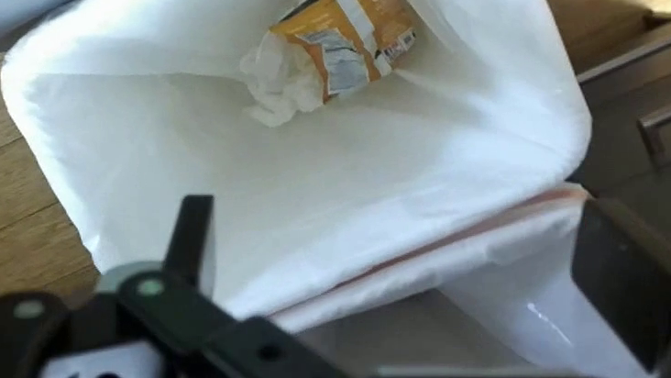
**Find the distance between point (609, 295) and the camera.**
15.3 cm

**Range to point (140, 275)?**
11.5 cm

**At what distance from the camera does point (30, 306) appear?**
10.3 cm

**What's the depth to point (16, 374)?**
9.0 cm

